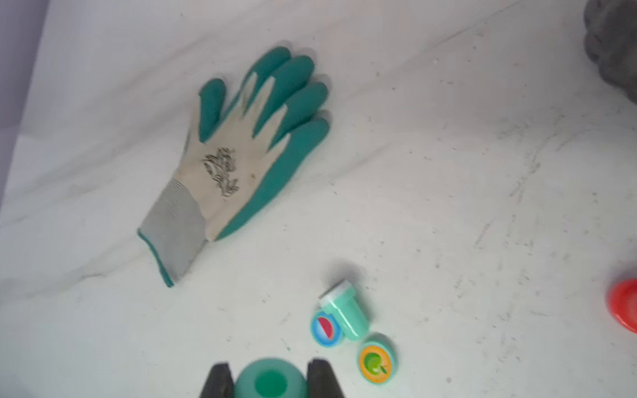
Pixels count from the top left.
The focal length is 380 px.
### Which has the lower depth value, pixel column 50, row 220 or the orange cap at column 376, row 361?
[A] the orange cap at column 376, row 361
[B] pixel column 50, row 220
[A] the orange cap at column 376, row 361

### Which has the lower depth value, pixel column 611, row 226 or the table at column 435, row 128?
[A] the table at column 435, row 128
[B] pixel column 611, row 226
[B] pixel column 611, row 226

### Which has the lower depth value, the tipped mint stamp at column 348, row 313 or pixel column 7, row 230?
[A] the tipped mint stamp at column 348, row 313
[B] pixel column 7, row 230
[A] the tipped mint stamp at column 348, row 313

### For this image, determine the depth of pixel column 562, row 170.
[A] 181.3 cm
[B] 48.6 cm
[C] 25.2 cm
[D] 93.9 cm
[C] 25.2 cm

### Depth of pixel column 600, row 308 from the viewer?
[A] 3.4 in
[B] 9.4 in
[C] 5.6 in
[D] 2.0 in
[B] 9.4 in

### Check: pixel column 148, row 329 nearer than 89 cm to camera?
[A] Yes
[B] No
[A] Yes

